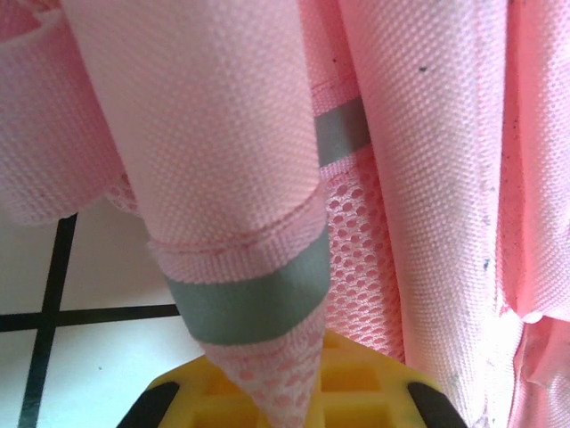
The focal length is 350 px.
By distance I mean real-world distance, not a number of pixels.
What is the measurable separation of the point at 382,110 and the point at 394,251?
1.36 inches

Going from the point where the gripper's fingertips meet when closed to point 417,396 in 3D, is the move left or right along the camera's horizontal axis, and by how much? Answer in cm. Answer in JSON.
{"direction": "right", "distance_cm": 2.1}

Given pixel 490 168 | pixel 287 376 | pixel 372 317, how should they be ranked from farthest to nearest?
pixel 372 317 → pixel 490 168 → pixel 287 376

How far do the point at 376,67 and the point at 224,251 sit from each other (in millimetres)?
45

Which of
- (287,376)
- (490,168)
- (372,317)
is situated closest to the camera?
(287,376)

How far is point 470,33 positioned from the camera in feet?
0.200

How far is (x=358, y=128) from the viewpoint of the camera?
0.077m

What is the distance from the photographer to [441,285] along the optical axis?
0.083 meters

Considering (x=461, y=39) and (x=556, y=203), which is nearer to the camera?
(x=461, y=39)

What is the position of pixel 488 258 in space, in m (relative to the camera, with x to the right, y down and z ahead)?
(0.048, 0.010, 0.081)

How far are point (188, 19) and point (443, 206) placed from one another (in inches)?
2.35

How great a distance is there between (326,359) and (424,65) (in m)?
0.059

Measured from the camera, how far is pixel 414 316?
9.0 cm

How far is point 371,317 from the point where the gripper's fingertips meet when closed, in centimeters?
2.4

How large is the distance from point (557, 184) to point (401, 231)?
0.138 feet

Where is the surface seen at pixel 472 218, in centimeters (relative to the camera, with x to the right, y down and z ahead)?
(4.1, 0.0, 7.5)

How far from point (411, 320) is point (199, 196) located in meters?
0.069

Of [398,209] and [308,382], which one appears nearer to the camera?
[308,382]

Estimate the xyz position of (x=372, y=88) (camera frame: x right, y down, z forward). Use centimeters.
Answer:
(1.8, -2.5, 6.9)

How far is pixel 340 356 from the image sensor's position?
0.240 ft

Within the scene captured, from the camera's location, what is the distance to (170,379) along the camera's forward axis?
65mm

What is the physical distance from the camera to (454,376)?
93mm

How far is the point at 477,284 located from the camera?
0.270ft

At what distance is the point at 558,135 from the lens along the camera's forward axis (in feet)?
0.264

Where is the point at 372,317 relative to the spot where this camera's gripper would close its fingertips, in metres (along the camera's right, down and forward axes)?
(0.023, -0.007, 0.001)
